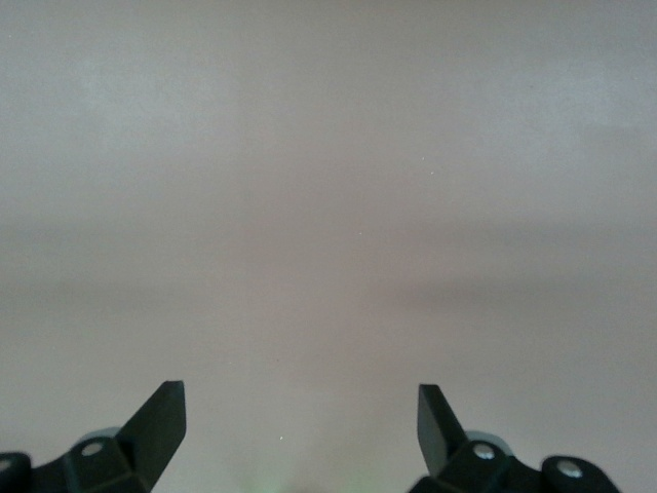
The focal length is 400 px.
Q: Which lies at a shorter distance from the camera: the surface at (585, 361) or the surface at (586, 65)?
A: surface at (586, 65)
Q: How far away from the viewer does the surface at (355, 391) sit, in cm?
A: 62.1
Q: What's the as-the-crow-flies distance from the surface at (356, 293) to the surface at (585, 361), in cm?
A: 37.5
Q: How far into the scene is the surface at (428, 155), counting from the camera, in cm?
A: 53.7
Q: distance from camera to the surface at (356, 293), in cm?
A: 58.2
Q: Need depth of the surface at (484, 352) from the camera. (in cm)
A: 60.6
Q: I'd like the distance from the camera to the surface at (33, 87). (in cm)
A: 51.3
